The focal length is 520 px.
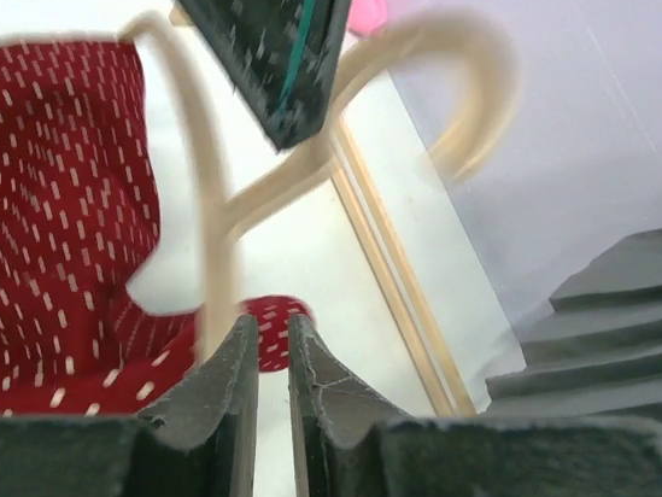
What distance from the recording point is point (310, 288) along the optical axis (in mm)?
537

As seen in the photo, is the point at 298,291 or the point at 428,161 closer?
the point at 298,291

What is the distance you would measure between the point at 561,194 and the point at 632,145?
94 mm

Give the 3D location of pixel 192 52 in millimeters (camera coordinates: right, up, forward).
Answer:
(-151, 213, 559)

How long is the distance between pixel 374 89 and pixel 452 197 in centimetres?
19.2

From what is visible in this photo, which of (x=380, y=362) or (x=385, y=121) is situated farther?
(x=385, y=121)

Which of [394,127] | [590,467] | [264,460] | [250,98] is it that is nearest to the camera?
[590,467]

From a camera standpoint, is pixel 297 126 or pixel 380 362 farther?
pixel 380 362

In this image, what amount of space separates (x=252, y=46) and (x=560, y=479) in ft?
0.33

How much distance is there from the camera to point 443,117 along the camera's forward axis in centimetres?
77.1

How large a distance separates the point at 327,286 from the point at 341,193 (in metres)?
0.12

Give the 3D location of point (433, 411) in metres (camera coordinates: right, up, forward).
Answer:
(0.112, -0.181, 0.584)

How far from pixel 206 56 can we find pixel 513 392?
1.524 ft

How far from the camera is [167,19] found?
55.1cm

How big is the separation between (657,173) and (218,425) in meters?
0.67

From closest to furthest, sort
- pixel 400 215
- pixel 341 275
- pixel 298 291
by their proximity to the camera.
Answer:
pixel 298 291 < pixel 341 275 < pixel 400 215

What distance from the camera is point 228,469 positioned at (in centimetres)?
6.9

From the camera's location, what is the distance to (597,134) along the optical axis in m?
0.65

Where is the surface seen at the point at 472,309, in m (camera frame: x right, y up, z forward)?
(0.182, -0.080, 0.699)

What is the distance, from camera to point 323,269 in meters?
0.56

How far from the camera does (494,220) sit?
0.75m

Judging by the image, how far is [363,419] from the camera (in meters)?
0.08

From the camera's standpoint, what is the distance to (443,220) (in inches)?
28.95
